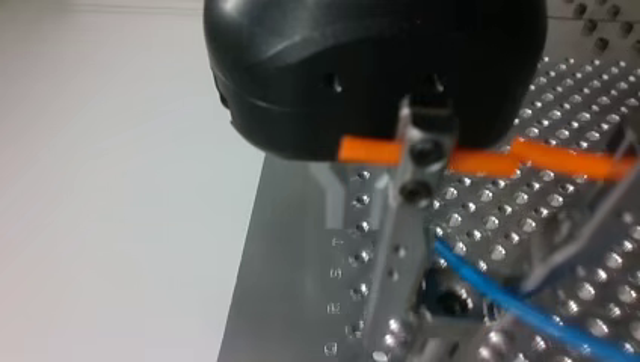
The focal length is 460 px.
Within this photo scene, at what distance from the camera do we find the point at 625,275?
9.19 inches

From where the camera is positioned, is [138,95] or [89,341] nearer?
[89,341]

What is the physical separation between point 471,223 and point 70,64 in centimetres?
34.1

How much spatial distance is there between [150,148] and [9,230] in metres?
0.093

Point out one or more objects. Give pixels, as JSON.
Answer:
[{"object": "blue cable", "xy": [520, 309]}, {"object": "dark clip", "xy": [444, 302]}]

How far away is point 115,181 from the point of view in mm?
285

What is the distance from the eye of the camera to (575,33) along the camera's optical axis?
15.40 inches

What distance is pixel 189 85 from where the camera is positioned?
0.359 m

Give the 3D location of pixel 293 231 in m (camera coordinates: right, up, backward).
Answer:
(-0.017, -0.020, -0.250)

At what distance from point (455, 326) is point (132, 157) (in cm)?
26.6

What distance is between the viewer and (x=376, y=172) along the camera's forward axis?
0.280m

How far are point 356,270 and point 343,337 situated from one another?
36 mm

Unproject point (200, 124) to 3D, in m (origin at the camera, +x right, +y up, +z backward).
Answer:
(-0.089, 0.050, -0.326)

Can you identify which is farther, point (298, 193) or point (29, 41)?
point (29, 41)

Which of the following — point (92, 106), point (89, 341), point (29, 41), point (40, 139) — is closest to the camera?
point (89, 341)

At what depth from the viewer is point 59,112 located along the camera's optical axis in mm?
333

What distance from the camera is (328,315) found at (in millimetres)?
217

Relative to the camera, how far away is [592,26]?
0.397 m
